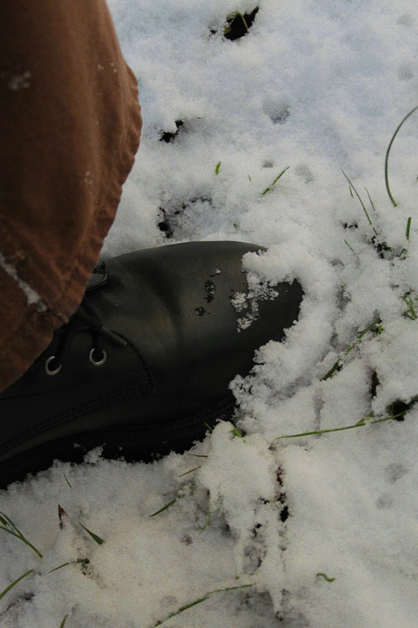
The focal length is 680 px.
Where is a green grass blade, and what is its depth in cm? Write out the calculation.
Location: (345, 428)
Edge pixels: (274, 439), (403, 414)
Apparent size = sqrt((403 - 274)^2 + (439 - 414)^2) = 131 px
Real size ≈ 5.6 cm
Depth = focal length * real size / apparent size = 680 * 5.6 / 131 = 29.1 cm
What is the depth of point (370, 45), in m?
0.37
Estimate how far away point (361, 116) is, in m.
0.36
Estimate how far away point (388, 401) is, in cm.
28.7
